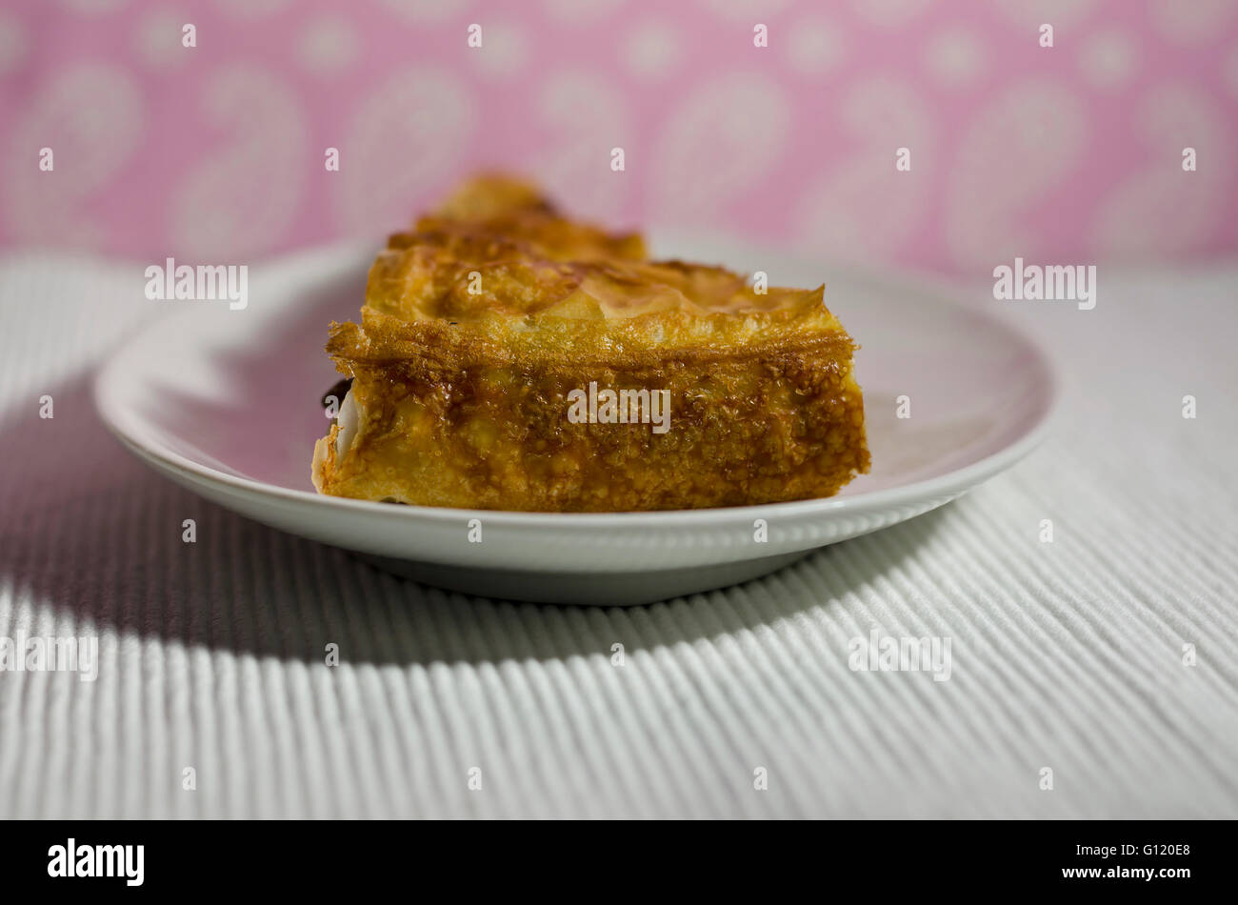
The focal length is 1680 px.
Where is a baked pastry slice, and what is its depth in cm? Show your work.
Pixel: (585, 379)
Endpoints: (332, 356), (859, 397)
Apparent size = √((859 - 332)² + (397 - 356)²) = 529 px
Physical size ≈ 9.2 cm
Distance = focal length · physical size / apparent size = 1680 · 9.2 / 529 = 29.2 cm
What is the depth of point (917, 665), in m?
0.29
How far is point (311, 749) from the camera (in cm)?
26.4
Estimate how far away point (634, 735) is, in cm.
26.8
